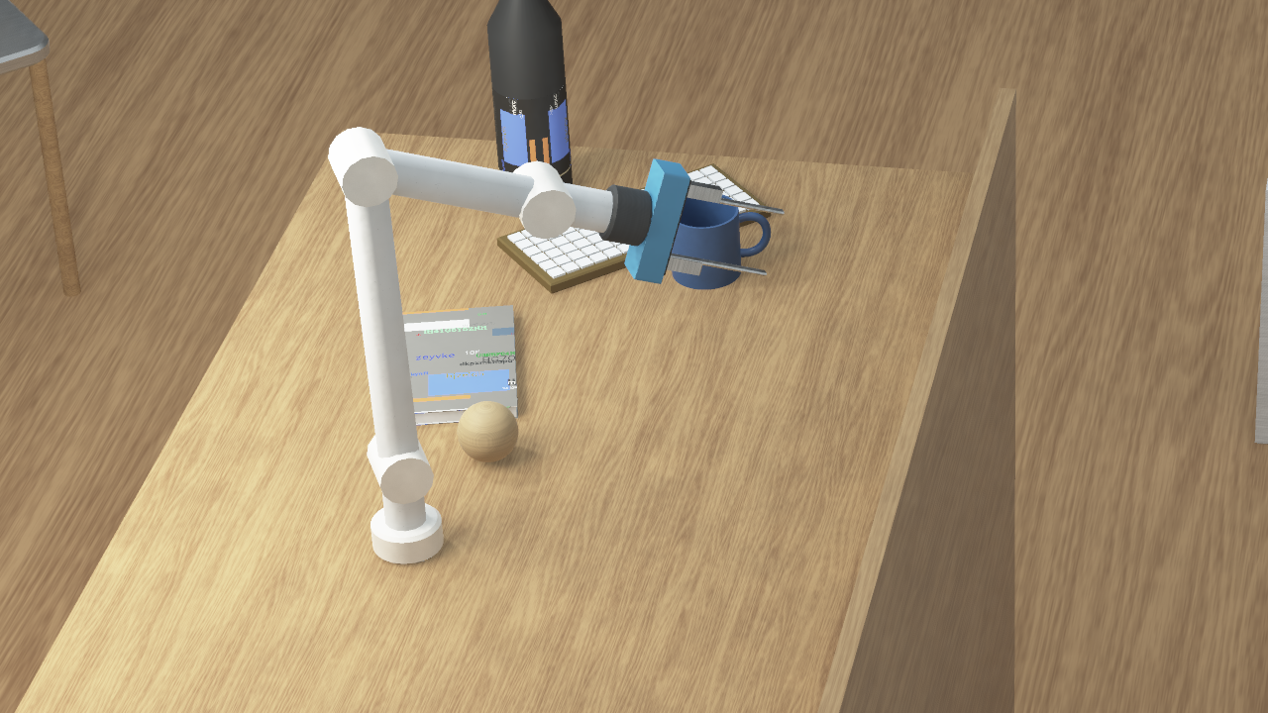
(1) closest to cam between the spot at pixel [1223, 4] and the mug located at [714, 241]?
Solution: The mug located at [714, 241].
(2) Say the depth of the book located at [461, 360]. I need it in m.
Solution: 4.38 metres.
(3) Please estimate how far the mug located at [714, 241] lies from the book located at [461, 360]. I need it in m.
Solution: 0.33 metres.
(4) Of the two, the spot at pixel [1017, 145] and the spot at pixel [460, 441], which one is farther back?
Solution: The spot at pixel [1017, 145].
(5) how about the ball located at [487, 431], is it farther than 2.1 metres from the camera
Solution: Yes.
(6) how far away is the ball located at [487, 431] from the spot at pixel [1223, 4]
I need it in m.
Solution: 3.08 metres.
(7) Compute the depth of the spot at pixel [490, 408] in camera coordinates. I need it in m.
Solution: 4.21 metres.
(8) What distance is the spot at pixel [876, 350] from the camera at in m?
Solution: 4.39 metres.
